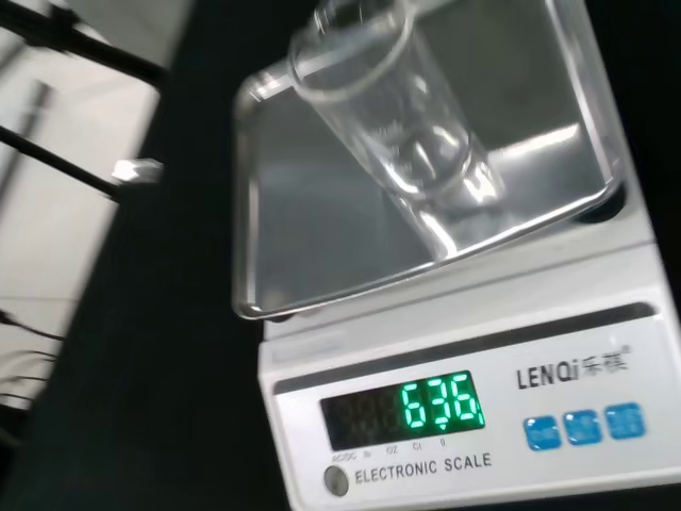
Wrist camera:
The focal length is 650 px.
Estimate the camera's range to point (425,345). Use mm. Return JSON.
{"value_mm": 293}
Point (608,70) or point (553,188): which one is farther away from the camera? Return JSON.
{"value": "point (608,70)"}
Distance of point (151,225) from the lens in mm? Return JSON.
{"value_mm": 533}
